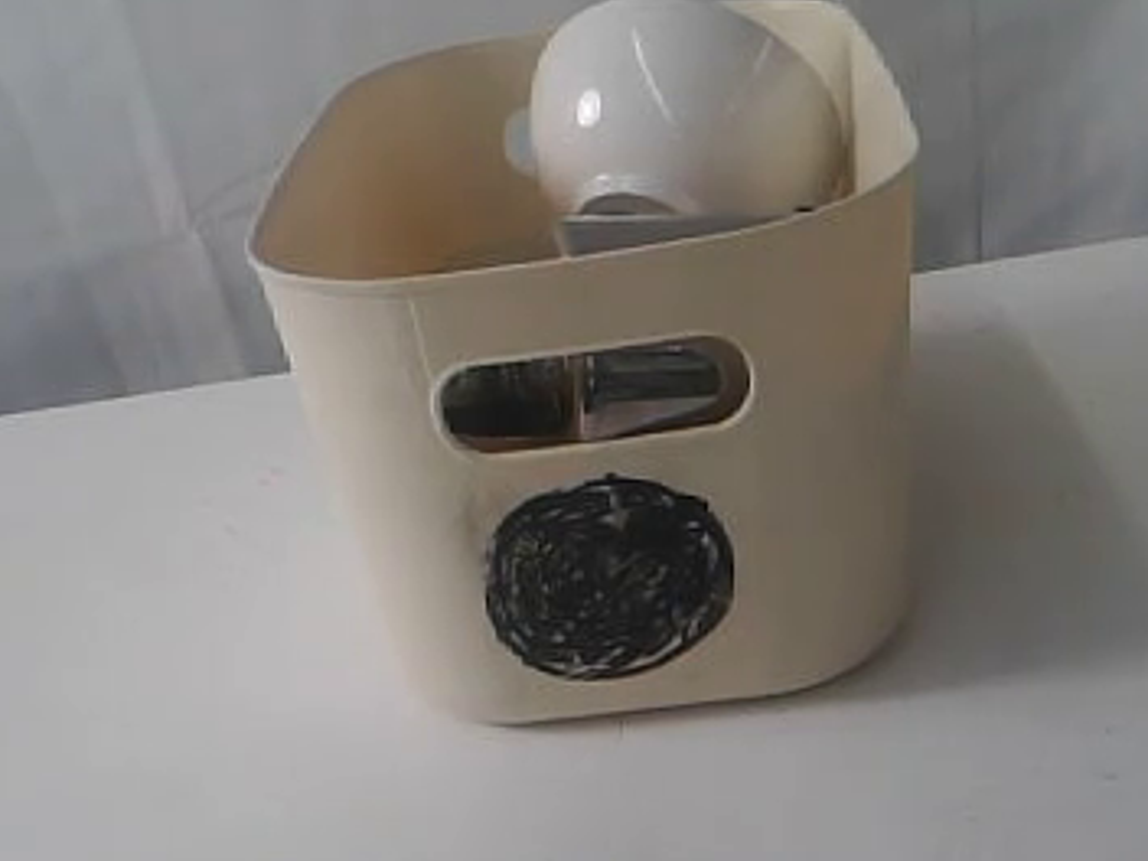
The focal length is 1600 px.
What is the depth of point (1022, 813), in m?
0.398
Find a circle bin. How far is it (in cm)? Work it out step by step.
Location: (722, 559)
Edges: (310, 418), (906, 324)
Apparent span = √((906 − 310)² + (418 − 324)²) = 603 px
True span ≈ 15.5 cm
Distance = focal length × true span ÷ apparent span = 1600 × 15.5 ÷ 603 = 41.1 cm
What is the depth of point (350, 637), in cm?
52.5
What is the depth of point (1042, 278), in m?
0.693
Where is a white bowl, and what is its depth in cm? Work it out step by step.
Location: (670, 105)
Edges: (533, 104), (833, 104)
Apparent span = 833 − 533 = 300 px
True span ≈ 10.0 cm
Distance = focal length × true span ÷ apparent span = 1600 × 10.0 ÷ 300 = 53.3 cm
